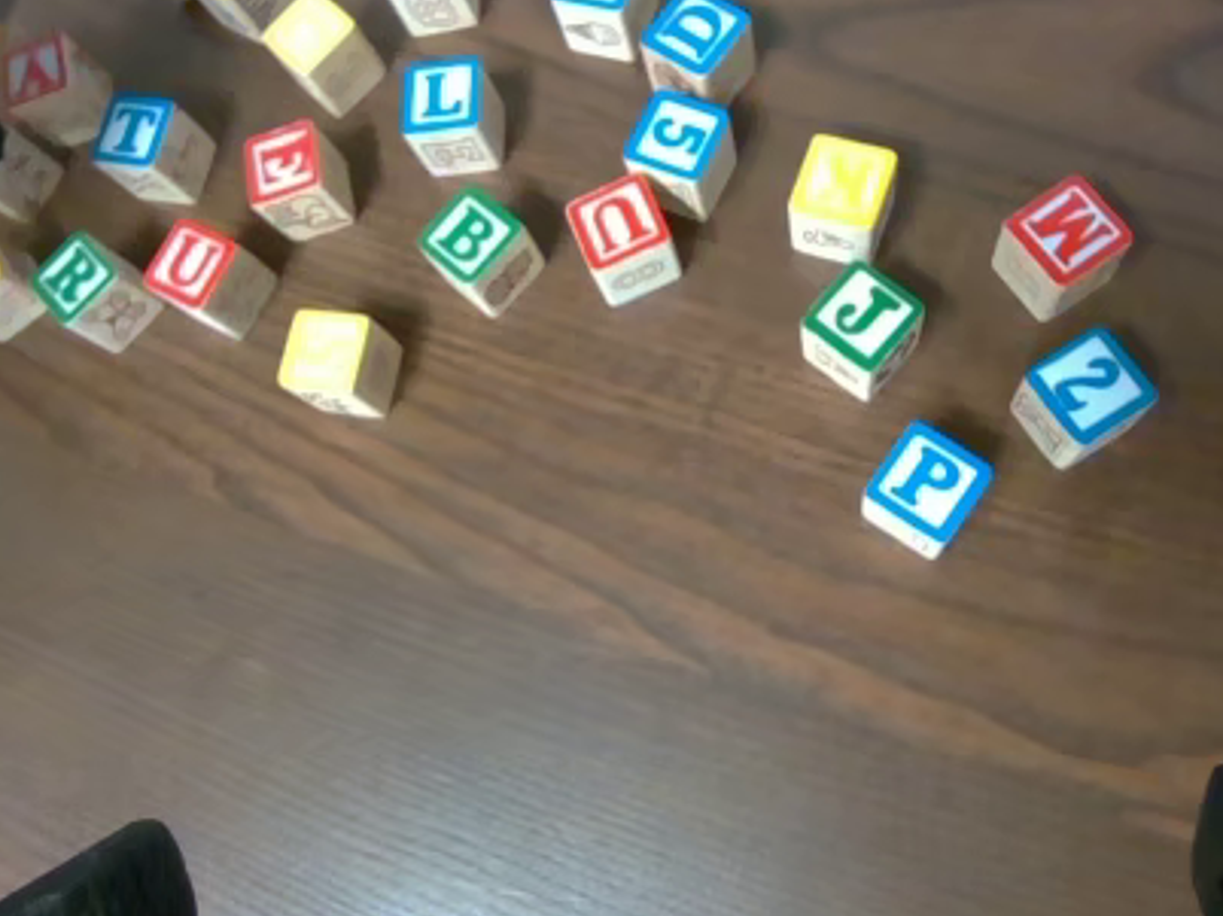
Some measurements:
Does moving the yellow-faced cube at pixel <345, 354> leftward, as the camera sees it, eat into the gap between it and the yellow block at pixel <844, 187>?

no

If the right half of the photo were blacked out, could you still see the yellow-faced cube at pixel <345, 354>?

yes

